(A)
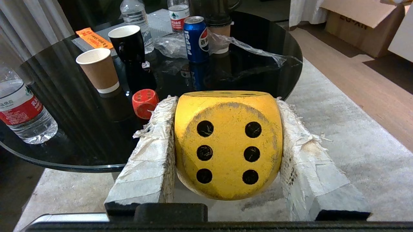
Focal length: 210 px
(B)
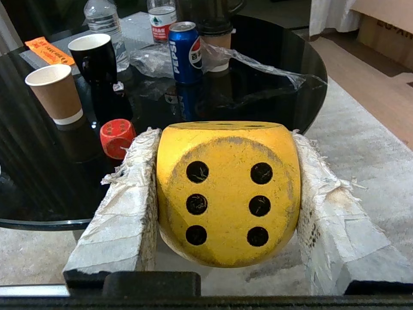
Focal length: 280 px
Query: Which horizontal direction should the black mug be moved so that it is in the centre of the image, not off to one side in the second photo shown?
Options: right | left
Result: right
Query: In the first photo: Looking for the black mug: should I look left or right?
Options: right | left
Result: left
